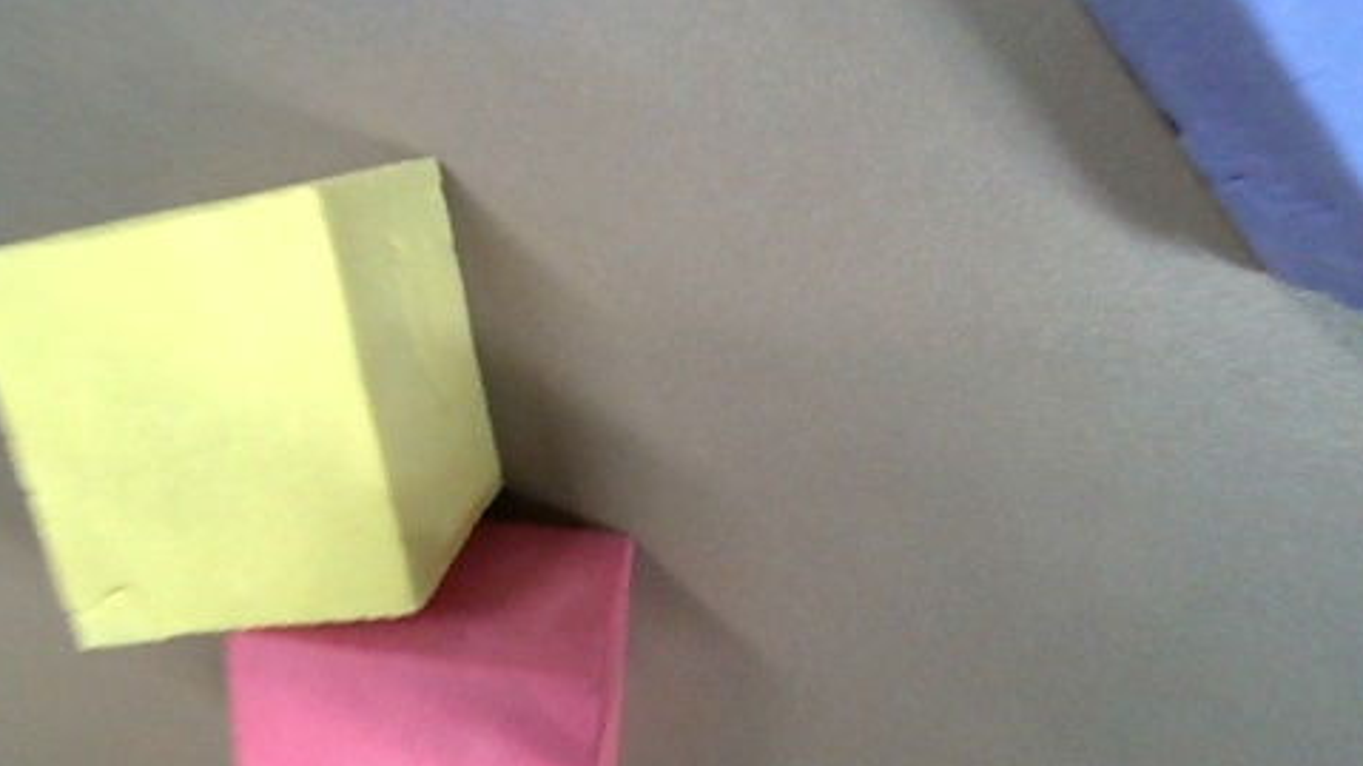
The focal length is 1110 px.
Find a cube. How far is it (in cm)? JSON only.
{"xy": [237, 383], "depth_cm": 15.5}
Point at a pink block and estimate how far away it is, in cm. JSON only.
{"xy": [419, 758], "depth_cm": 17.2}
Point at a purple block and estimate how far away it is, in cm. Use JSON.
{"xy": [1273, 7], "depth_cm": 12.1}
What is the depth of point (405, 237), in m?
0.173
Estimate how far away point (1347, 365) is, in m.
0.184
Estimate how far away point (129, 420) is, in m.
0.160
